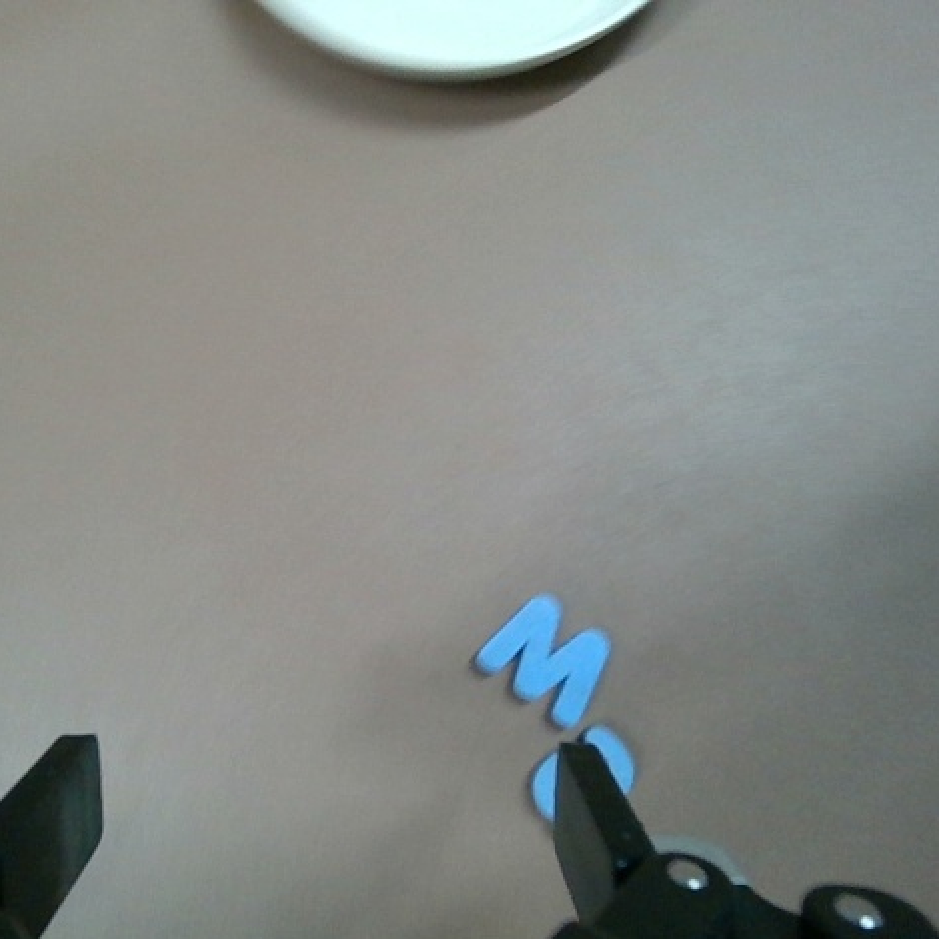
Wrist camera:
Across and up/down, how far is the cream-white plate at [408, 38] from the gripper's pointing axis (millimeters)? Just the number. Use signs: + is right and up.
22, 222
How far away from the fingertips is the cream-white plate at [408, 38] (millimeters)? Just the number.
269
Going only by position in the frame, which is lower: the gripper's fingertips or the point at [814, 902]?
the point at [814, 902]
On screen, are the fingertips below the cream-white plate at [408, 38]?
yes
